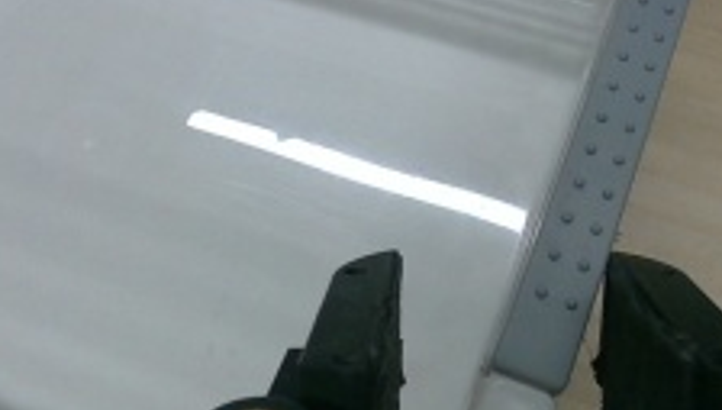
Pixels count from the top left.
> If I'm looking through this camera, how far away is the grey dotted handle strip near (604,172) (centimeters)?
10.3 cm.
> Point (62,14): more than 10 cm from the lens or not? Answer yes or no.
Yes.
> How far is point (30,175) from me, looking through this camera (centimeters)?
22.0 cm.
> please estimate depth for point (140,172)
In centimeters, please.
21.5 cm.
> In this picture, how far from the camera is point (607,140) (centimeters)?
10.6 cm.
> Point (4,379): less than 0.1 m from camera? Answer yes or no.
No.
